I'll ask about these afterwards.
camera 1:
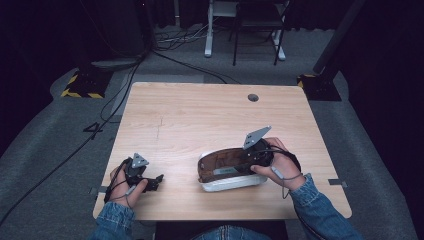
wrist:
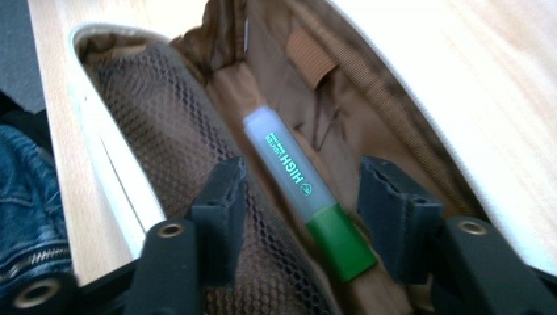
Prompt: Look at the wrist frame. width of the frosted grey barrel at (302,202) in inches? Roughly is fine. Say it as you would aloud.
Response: one inch

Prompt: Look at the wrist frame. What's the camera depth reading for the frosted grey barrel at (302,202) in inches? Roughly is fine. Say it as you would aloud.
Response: seven inches

